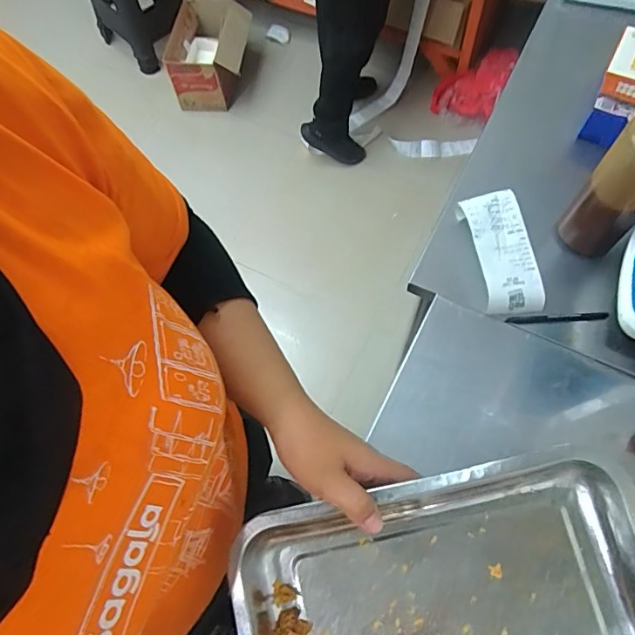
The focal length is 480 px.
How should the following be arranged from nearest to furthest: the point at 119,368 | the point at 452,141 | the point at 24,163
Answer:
1. the point at 24,163
2. the point at 119,368
3. the point at 452,141

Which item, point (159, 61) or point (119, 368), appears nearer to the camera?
point (119, 368)

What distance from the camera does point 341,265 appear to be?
175.1cm

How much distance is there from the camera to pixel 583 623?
0.36 m

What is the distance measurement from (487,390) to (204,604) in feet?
1.36

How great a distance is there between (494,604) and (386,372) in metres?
1.06

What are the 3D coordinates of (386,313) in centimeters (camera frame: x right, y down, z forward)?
(21.9, -1.2, 152.8)

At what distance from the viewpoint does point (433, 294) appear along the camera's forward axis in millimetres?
699

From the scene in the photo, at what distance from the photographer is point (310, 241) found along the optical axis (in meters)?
1.83

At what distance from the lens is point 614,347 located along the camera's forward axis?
0.65 meters

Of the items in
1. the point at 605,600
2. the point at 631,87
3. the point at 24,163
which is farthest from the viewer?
the point at 631,87

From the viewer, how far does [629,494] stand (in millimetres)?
348

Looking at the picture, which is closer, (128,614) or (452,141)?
(128,614)

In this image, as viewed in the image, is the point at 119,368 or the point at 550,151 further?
the point at 550,151

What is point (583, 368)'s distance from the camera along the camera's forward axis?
64.0 cm

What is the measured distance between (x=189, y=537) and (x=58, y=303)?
21.8cm

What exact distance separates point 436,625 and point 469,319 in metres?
0.39

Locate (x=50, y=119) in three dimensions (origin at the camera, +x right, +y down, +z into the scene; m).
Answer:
(-0.142, -0.105, 0.258)

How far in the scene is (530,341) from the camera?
0.66m

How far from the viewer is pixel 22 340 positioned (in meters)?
0.22

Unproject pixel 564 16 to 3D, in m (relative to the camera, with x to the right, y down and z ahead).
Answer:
(0.472, -0.576, 0.927)

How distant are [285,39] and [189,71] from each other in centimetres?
43.4

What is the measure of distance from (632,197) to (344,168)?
124.8 cm
